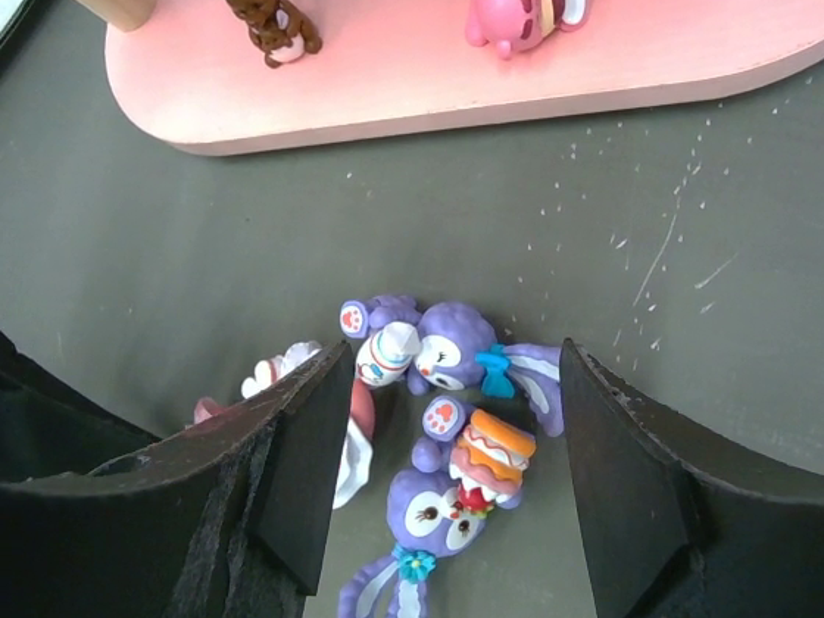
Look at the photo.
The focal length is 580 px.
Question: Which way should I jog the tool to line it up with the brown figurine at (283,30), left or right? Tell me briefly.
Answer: Left, judging by the image.

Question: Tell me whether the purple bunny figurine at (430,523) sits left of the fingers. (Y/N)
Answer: Y

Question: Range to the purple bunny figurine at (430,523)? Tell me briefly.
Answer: Looks like 19.5 centimetres.

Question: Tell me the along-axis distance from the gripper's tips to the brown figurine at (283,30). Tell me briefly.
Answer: Estimated 16.4 centimetres.

